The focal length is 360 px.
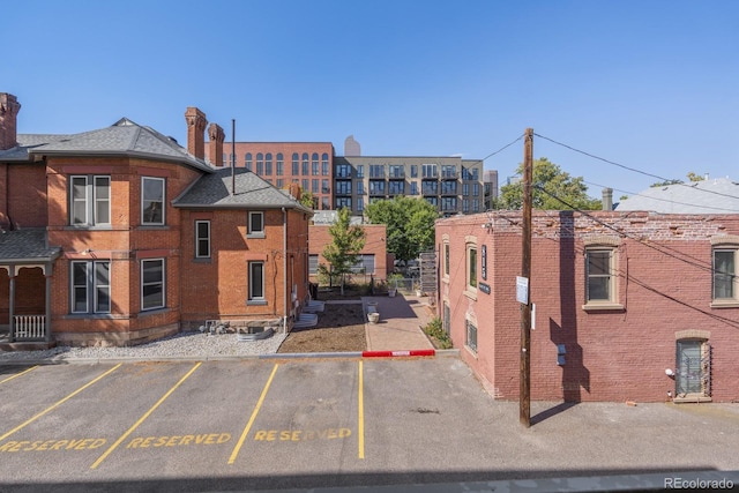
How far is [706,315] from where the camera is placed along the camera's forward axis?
11617 mm

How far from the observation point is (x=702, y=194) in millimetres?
21141

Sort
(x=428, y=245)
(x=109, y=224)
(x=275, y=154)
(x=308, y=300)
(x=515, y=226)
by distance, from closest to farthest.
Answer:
(x=515, y=226)
(x=109, y=224)
(x=308, y=300)
(x=428, y=245)
(x=275, y=154)

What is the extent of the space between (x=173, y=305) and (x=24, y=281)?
23.4 ft

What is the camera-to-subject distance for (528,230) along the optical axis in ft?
32.5

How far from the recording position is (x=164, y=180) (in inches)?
683

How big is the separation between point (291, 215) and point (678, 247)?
16.5 metres

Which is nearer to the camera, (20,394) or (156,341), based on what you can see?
(20,394)

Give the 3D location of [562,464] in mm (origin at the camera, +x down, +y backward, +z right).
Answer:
(5030, -8281, 4458)

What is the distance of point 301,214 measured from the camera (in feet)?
79.2

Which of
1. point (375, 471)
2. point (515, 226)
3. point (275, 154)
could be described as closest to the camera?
point (375, 471)

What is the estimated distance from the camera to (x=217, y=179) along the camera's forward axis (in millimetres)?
20125

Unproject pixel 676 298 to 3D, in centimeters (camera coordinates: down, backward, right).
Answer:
(167, -1158, 988)

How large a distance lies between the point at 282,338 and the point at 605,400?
13.3 meters

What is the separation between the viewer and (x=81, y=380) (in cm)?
1299

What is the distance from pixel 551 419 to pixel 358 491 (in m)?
10.4

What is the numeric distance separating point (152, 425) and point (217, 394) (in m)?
2.18

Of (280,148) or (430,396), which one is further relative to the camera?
(280,148)

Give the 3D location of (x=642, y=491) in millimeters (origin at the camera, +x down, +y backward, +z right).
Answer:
(1313, -1928, 1465)

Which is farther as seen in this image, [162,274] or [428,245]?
[428,245]

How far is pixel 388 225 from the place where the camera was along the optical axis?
152 ft

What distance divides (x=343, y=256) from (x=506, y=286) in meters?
19.8

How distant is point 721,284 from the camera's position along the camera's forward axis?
11.8 meters
